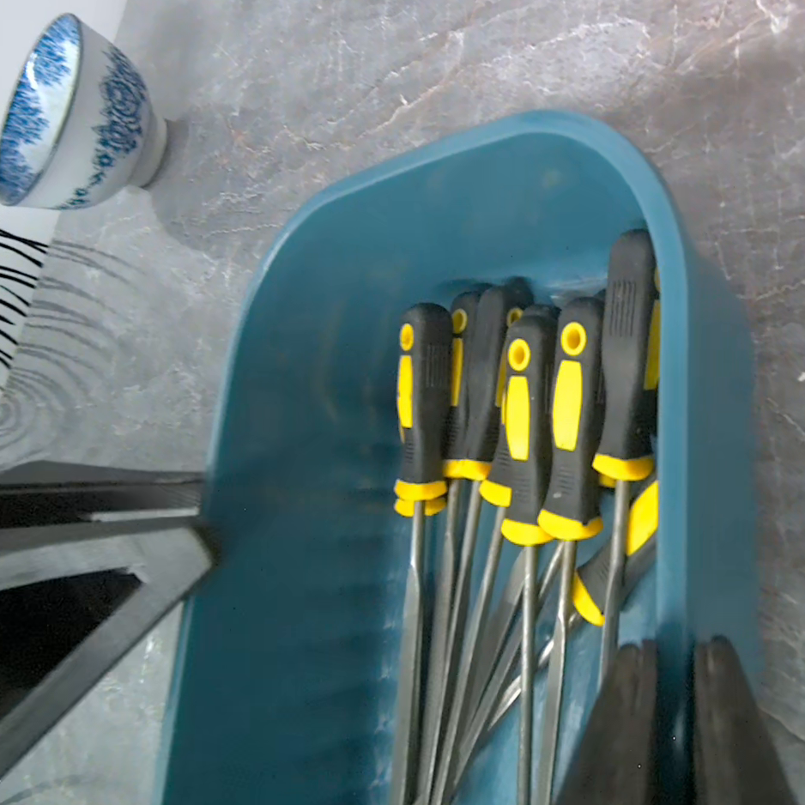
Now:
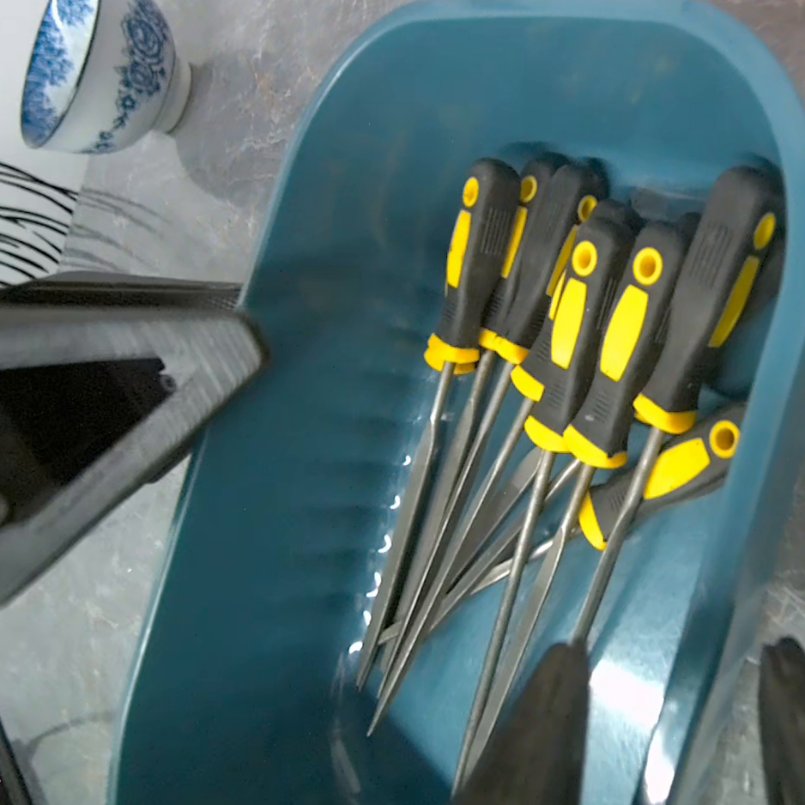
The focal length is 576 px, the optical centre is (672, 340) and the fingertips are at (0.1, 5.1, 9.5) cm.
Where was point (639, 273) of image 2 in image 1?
[568, 347]
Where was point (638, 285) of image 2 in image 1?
[569, 358]
